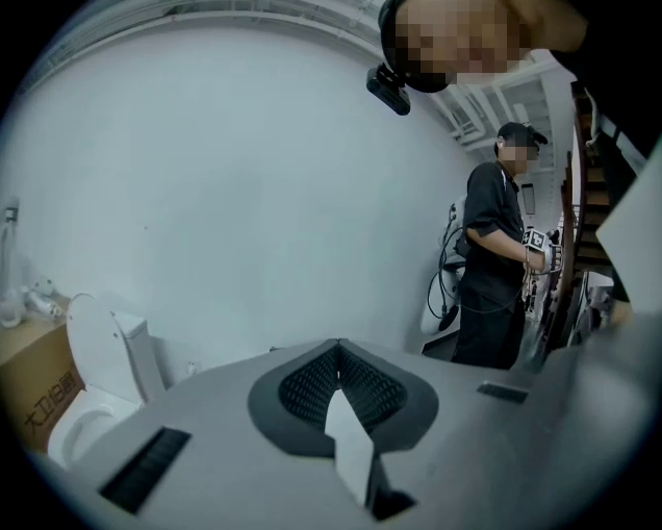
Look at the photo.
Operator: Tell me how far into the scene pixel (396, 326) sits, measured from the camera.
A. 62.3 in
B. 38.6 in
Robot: B
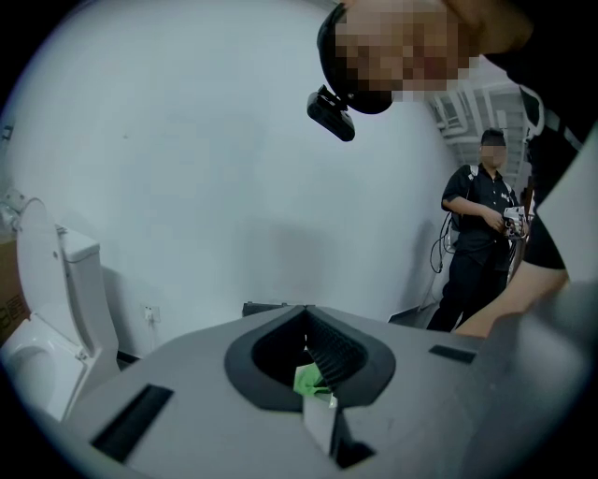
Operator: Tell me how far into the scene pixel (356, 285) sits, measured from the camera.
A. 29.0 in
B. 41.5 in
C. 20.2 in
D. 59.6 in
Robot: A
